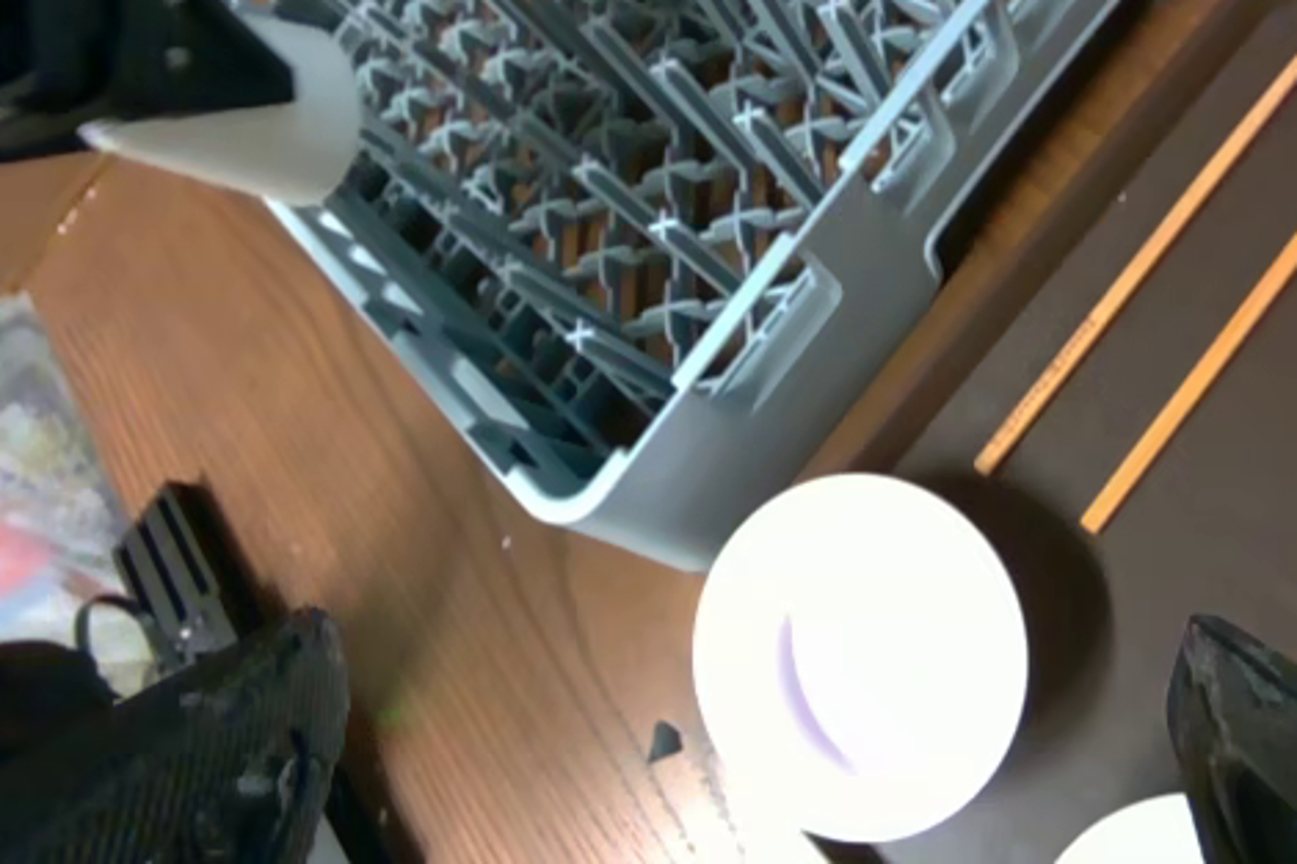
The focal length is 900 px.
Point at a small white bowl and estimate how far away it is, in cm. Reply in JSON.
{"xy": [859, 644], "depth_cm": 34.6}
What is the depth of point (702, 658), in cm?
32.9
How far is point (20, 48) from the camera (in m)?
0.257
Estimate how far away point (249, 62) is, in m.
0.301
